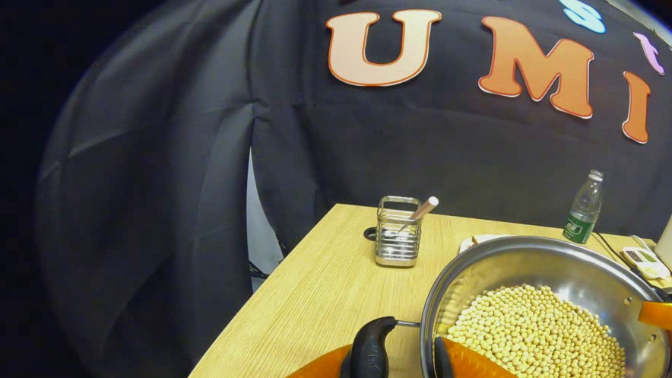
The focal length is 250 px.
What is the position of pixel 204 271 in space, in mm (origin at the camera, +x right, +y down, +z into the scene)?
(-391, 240, 586)

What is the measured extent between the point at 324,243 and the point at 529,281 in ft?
1.145

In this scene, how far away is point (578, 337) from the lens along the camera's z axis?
10.1 cm

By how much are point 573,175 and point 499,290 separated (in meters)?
0.564

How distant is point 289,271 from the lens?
36.8 centimetres

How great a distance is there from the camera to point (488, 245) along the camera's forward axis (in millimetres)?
192

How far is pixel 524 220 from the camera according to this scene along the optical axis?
552mm

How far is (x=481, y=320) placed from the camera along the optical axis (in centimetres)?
16.2

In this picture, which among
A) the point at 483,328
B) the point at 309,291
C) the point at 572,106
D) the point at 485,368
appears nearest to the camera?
the point at 485,368

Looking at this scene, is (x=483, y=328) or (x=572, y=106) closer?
(x=483, y=328)

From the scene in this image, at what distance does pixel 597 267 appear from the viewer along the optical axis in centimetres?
13.7

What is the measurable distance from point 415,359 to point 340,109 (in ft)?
2.233

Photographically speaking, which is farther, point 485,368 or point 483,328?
point 483,328

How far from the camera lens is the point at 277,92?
701 mm

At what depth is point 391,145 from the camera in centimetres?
65.4

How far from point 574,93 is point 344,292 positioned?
2.496 feet

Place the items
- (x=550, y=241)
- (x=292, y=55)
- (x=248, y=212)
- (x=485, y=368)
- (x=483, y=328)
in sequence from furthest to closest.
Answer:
(x=248, y=212)
(x=292, y=55)
(x=550, y=241)
(x=483, y=328)
(x=485, y=368)

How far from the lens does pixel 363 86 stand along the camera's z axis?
62.1 cm

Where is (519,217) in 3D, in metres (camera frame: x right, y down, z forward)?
(0.531, 0.078, 0.557)

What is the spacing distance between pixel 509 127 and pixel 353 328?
0.619 m

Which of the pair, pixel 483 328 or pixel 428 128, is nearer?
pixel 483 328

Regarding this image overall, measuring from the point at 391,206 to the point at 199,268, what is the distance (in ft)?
1.822

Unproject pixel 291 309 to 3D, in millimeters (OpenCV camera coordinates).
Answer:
(-69, 177, 287)
